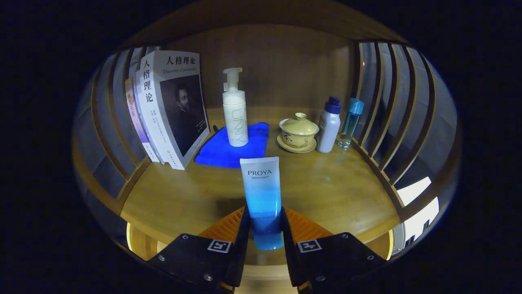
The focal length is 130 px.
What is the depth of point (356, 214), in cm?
15.0
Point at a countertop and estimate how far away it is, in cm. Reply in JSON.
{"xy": [334, 192], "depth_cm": 19.4}
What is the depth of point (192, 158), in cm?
26.0
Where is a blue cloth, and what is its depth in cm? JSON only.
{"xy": [228, 152], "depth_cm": 24.7}
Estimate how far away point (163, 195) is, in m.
0.177
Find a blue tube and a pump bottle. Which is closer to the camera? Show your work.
Blue tube: at (262, 196), depth ≈ 11.9 cm
Pump bottle: at (235, 110), depth ≈ 22.0 cm
Comparison: 11.9 < 22.0
Closer to the camera: blue tube
